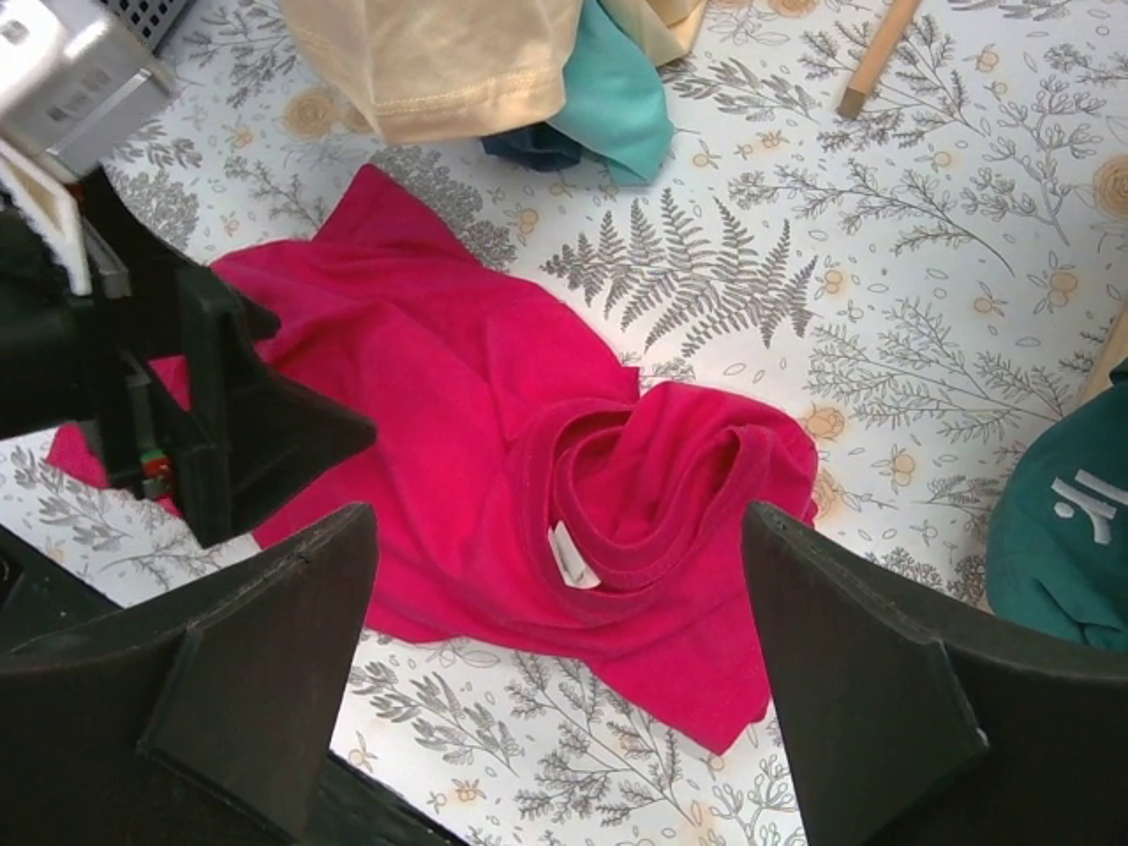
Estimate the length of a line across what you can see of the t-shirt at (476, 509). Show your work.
True size ≈ 19.8 cm
Endpoints: (400, 637), (586, 326)
Apparent size = √((586 - 400)² + (637 - 326)²) = 362 px
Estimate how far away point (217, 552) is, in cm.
41.3
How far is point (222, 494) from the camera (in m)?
0.236
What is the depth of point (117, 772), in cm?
6.4
